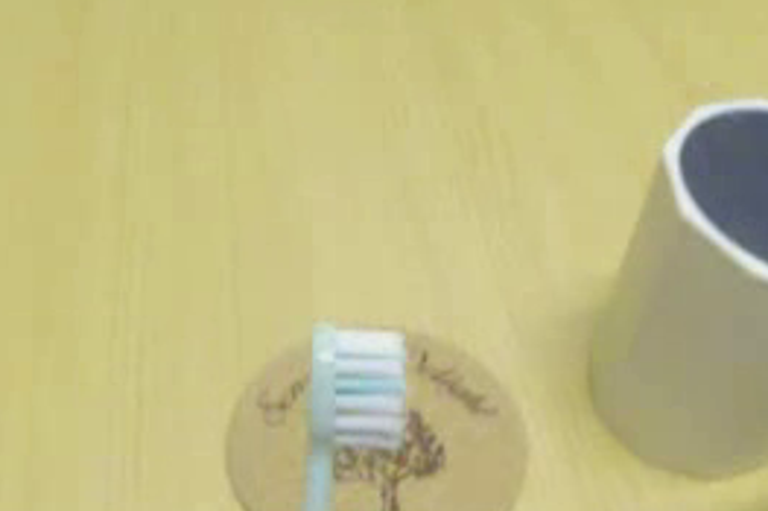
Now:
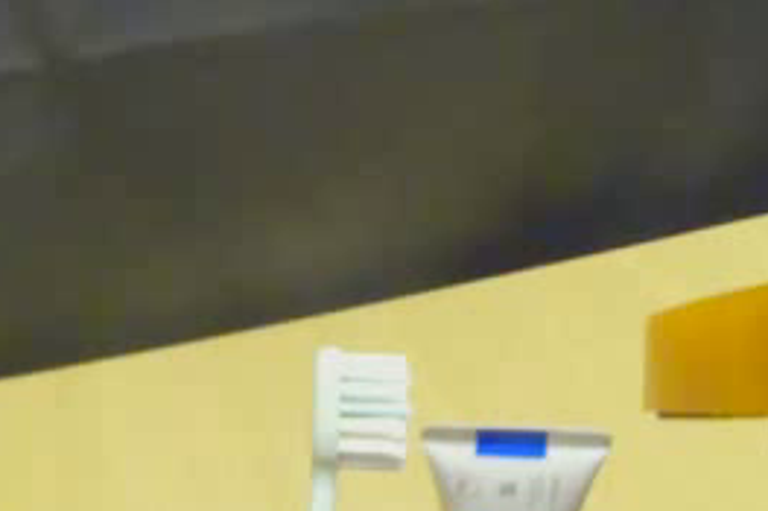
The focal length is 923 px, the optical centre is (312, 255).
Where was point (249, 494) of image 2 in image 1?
[416, 91]
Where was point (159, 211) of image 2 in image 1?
out of view
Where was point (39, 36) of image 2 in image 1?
out of view
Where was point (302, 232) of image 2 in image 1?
out of view
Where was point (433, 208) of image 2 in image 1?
out of view
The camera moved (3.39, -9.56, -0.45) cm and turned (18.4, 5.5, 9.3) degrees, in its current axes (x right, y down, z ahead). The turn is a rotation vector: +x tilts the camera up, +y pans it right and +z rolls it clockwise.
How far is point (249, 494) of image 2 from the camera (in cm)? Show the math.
Same point in image 1: (416, 91)
Lens distortion: too large to triangulate
Depth by eye ≈ 47.2 cm
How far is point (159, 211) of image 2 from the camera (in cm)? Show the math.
Same point in image 1: out of view, so can't triangulate
Depth by eye ≈ 64.3 cm
